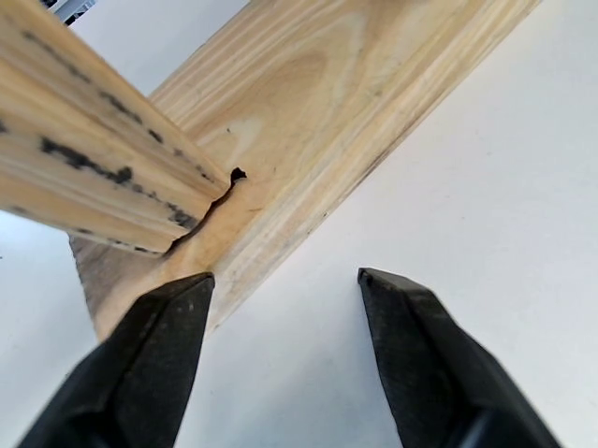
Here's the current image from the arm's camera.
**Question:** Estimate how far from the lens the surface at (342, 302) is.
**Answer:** about 3.9 inches

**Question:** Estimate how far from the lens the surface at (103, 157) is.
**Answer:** about 3.3 inches

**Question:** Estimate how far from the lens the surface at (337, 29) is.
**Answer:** about 6.0 inches

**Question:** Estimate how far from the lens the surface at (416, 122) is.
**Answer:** about 5.1 inches

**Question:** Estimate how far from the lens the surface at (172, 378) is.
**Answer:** about 2.6 inches

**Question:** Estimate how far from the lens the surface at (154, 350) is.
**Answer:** about 2.4 inches

